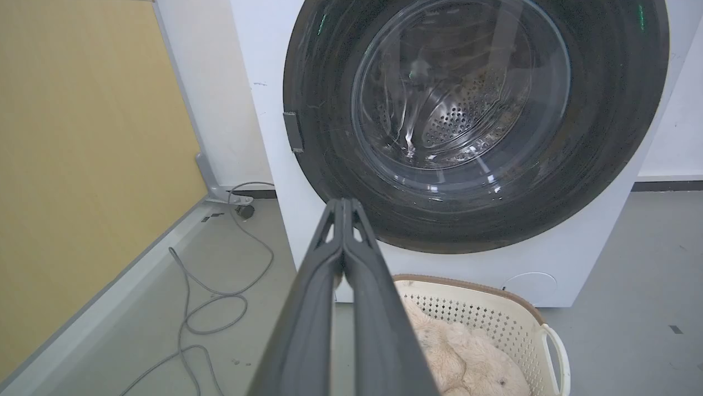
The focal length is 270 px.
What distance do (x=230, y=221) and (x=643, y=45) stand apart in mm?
1158

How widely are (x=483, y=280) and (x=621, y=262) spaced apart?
47.0cm

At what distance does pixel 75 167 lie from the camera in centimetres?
62.0

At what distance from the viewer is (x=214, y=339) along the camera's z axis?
25.54 inches

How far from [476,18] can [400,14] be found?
0.103m

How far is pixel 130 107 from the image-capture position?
74.8 cm

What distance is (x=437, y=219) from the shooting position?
47.0cm

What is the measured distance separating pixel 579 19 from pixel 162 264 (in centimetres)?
115.9

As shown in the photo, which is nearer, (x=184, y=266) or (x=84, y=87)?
(x=84, y=87)

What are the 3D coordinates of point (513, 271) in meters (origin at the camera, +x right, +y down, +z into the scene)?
(0.326, 0.149, 0.547)

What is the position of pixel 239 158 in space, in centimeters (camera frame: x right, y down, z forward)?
(-45.7, -15.9, 109.7)

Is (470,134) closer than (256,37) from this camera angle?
No

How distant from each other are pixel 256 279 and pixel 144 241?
38.4 centimetres

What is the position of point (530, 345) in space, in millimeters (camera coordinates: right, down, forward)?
(303, 251, 457)

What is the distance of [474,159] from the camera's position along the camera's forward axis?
1.565 ft

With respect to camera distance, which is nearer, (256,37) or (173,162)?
(256,37)

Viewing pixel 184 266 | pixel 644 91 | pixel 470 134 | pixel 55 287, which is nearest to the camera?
pixel 644 91

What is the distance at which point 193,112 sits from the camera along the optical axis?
0.997m

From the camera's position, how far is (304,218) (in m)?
0.529

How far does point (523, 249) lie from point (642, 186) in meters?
0.839

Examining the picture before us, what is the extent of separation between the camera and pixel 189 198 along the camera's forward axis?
100.6cm

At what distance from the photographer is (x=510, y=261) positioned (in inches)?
21.00

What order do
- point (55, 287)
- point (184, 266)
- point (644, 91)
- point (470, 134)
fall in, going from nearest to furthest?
point (644, 91) → point (470, 134) → point (55, 287) → point (184, 266)
